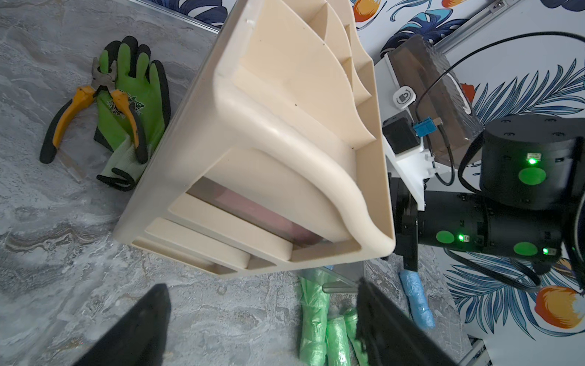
How far is it from point (525, 188) over to point (149, 318)? Give it in millimeters. No need to be exact.
Answer:
294 mm
Could you figure out which of point (411, 94) and point (537, 183) is farther away?
Answer:
point (411, 94)
Say how far point (493, 5) is from point (537, 183). Give it in millimeters. No need to be exact.
Answer:
719 mm
Figure out whether point (493, 5) or point (525, 188) is nearer the camera.
Answer:
point (525, 188)
How far from the camera would you say point (149, 318) is? Give it in millimeters. No need to be exact.
Answer:
79 mm
